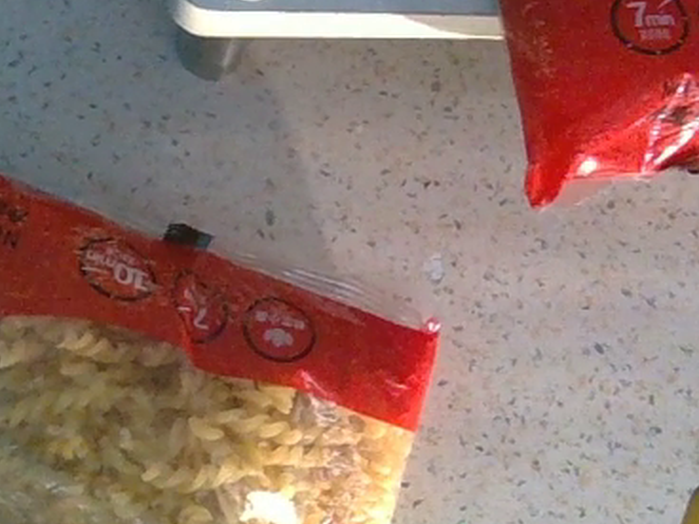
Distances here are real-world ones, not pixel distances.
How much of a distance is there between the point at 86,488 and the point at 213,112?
0.133 m

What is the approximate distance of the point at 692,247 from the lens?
0.312 metres

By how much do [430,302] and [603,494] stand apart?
3.80 inches

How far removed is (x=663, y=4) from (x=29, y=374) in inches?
7.46

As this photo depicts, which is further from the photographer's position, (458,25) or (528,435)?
(528,435)

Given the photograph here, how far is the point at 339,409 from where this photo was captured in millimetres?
215

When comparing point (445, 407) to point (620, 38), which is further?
point (445, 407)

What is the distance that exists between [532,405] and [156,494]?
0.147 meters

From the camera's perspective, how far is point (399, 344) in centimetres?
23.1

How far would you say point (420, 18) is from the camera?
0.216 meters

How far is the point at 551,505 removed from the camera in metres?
0.273

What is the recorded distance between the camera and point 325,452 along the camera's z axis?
0.214m

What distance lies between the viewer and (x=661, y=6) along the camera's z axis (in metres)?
0.198

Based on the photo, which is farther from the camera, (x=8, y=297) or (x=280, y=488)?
(x=280, y=488)

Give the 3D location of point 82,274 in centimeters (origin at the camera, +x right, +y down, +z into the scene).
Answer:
(-6.9, 0.3, 18.6)

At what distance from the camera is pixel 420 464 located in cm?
26.0

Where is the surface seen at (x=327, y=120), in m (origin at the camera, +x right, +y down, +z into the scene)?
(-0.008, -0.052, 0.270)

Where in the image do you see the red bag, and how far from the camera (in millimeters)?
[132, 502], 185 millimeters
